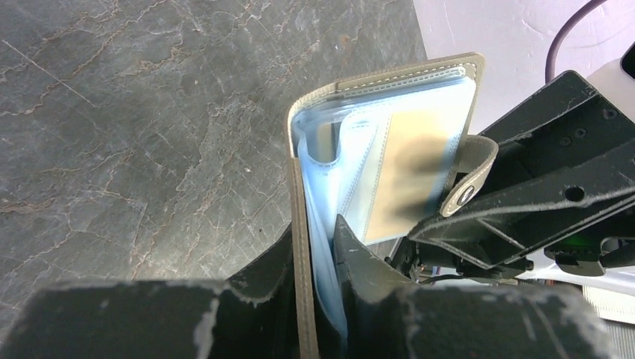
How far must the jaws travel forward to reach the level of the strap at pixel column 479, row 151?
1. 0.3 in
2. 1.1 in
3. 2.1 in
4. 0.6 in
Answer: 2
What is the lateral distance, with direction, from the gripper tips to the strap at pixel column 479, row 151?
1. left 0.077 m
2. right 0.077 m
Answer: 2
